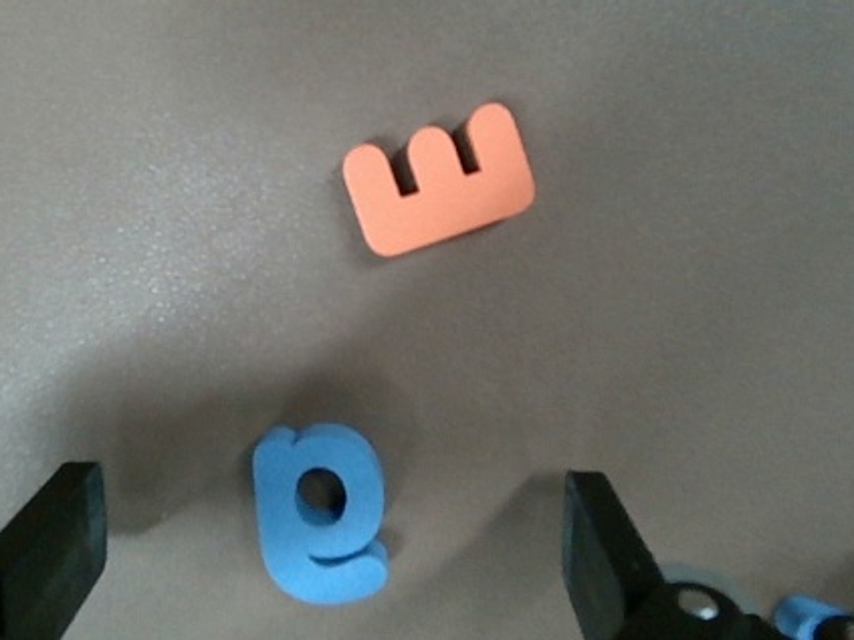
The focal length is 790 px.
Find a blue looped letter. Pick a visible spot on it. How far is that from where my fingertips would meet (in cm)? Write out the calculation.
Where the fingertips would meet: pixel (334, 508), depth ≈ 16.4 cm
Blue looped letter: pixel (326, 558), depth ≈ 15.0 cm
Forward = object depth - fingertip depth = 15.0 - 16.4 = -1.4 cm
Right of the fingertips ≈ -0.1 cm
Down from the fingertips ≈ 0.4 cm
Total distance = sqrt(forward^2 + right^2 + down^2) = sqrt((-1.4)^2 + (-0.1)^2 + 0.4^2) = 1.5 cm
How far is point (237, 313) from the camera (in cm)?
15.0
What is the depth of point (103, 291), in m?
0.149
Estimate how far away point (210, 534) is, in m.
0.154
